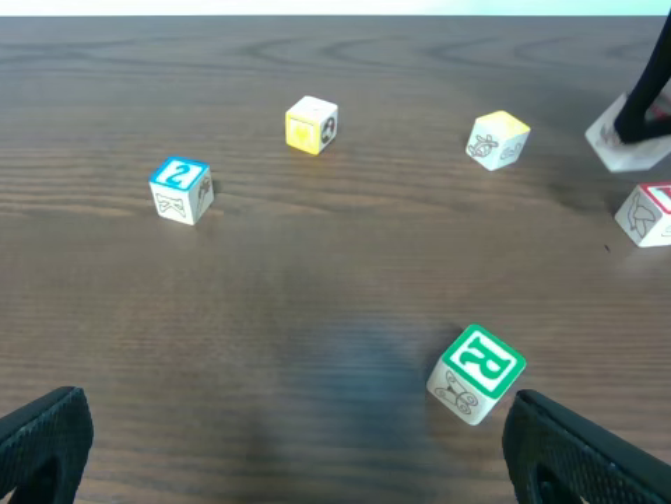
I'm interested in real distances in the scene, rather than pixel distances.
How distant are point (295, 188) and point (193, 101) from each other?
152 mm

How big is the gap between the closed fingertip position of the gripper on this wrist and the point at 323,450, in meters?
0.129

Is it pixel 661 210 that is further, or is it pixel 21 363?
pixel 661 210

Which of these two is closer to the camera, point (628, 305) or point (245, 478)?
point (245, 478)

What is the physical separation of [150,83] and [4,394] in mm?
311

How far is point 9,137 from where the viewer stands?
0.349 metres

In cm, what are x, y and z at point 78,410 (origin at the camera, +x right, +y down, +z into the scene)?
(-5.2, 3.2, 8.8)

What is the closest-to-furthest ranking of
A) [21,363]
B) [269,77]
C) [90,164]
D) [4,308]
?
1. [21,363]
2. [4,308]
3. [90,164]
4. [269,77]

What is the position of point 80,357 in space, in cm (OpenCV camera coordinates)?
(-13.5, 5.6, 22.8)

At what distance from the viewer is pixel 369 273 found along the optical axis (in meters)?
0.283

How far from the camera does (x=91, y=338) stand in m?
0.236

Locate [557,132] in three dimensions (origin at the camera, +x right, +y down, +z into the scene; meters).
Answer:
(0.188, -0.102, 0.404)

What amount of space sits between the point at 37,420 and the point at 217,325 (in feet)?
0.581

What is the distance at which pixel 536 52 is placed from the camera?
0.508 metres

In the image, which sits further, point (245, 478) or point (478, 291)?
point (478, 291)

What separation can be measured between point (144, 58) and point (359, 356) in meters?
0.390

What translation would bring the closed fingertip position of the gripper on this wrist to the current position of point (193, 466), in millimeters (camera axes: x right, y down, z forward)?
(-55, 63, 104)

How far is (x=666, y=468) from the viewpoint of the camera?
67 mm

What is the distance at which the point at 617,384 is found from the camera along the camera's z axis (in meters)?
0.247

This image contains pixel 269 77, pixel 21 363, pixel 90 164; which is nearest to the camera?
pixel 21 363

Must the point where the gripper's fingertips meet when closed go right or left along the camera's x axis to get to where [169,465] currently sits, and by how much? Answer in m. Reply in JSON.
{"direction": "left", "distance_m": 0.065}

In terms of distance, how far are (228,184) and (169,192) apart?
59 millimetres

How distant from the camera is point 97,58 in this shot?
446 mm

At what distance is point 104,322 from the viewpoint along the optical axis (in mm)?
243

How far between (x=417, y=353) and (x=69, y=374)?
0.183m

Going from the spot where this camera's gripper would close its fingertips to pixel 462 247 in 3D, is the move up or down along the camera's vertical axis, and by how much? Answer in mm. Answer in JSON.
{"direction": "up", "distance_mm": 37}

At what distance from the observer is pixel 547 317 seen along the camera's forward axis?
27.2cm
